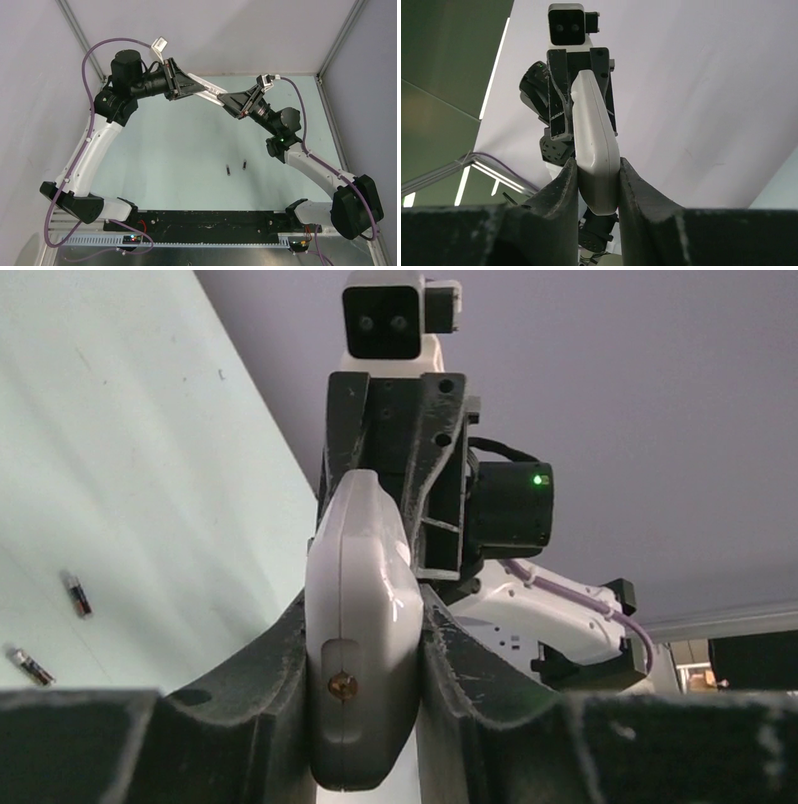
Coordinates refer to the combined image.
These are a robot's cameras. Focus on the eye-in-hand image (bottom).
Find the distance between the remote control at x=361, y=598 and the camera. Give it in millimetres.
99 millimetres.

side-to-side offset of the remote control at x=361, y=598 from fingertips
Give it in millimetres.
It comes to 1 millimetre left.

